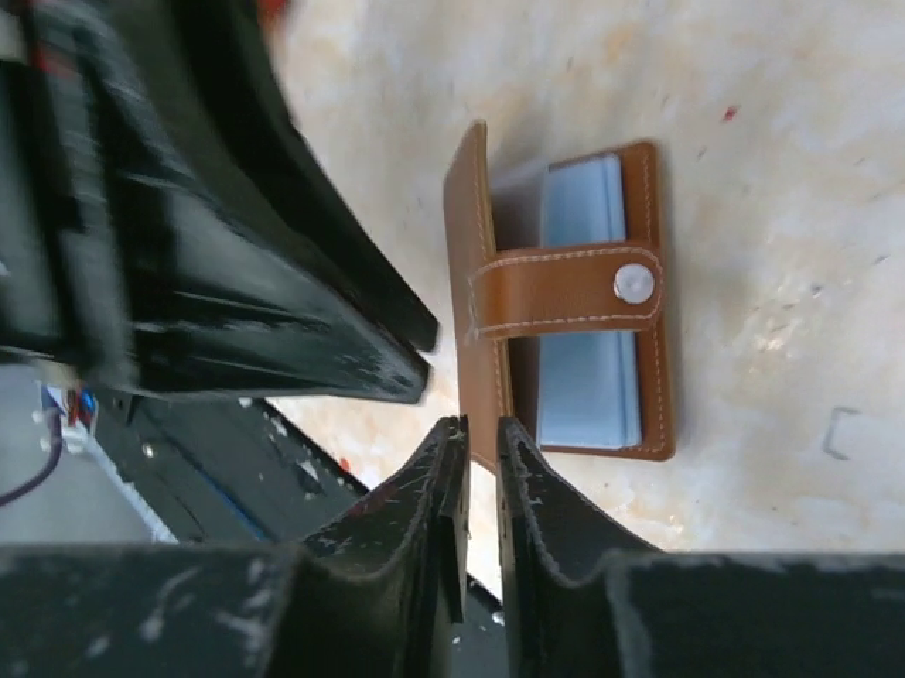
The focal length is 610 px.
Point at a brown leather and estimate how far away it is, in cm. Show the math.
Location: (542, 288)
Endpoints: (473, 296), (662, 283)
Apparent size = √((662 − 473)² + (296 − 283)²) = 189 px
Physical size ≈ 5.0 cm
Depth = focal length × physical size / apparent size = 610 × 5.0 / 189 = 16.1 cm
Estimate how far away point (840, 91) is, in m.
0.17
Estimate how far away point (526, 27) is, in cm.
22.7
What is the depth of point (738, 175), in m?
0.19
